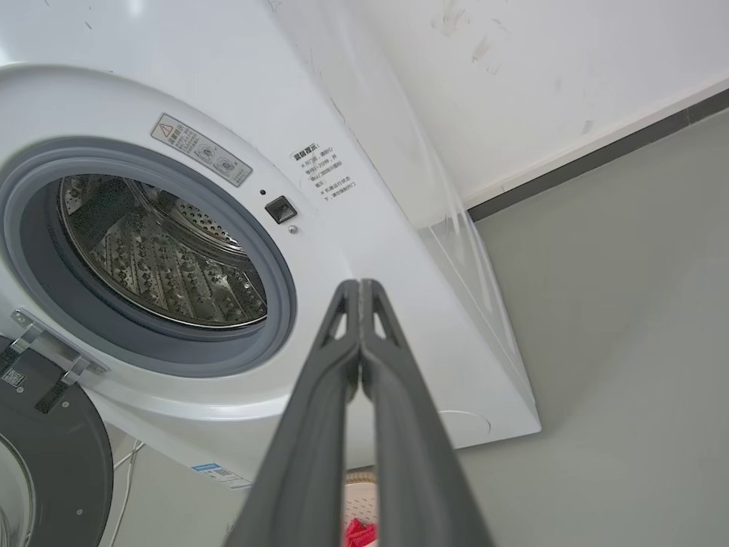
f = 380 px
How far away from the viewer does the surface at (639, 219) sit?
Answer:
28.1 inches from the camera.
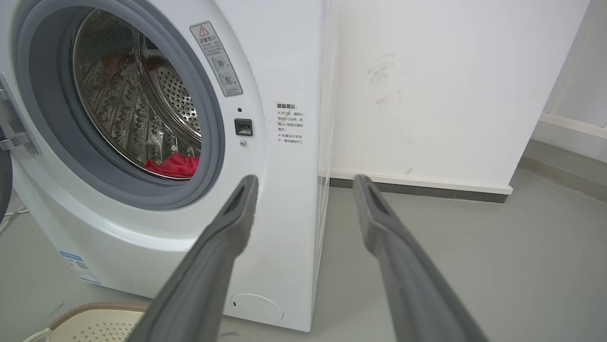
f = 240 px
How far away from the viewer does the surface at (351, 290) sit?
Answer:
24.9 inches from the camera.
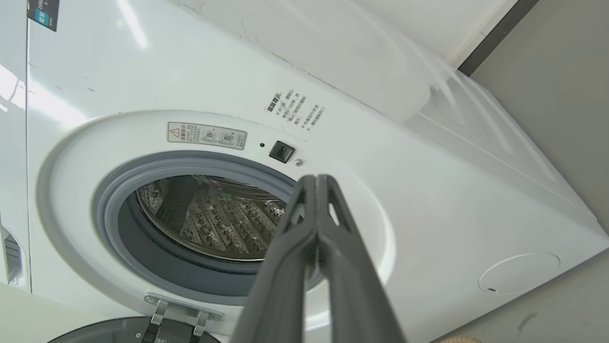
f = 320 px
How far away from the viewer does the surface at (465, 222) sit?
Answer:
15.2 inches from the camera.
